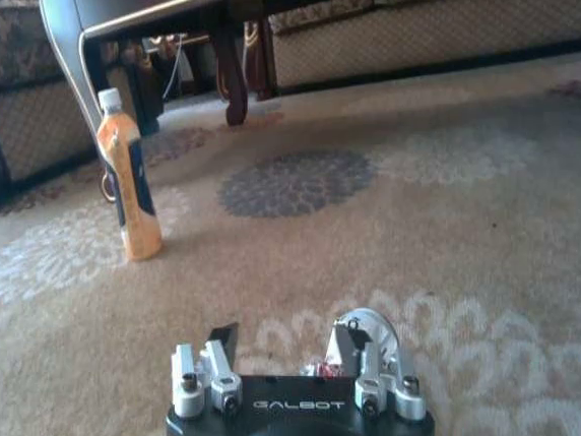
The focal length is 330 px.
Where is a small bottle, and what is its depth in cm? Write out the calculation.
Position in the image: (119, 136)
Endpoints: (109, 177), (143, 170)
Size in the image = √((143 − 109)² + (177 − 170)²) = 35 px
Actual size ≈ 5.4 cm
Depth = focal length × actual size ÷ size in the image = 330 × 5.4 ÷ 35 = 50.9 cm
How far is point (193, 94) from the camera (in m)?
2.771
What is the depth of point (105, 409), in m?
0.332
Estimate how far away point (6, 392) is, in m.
0.378
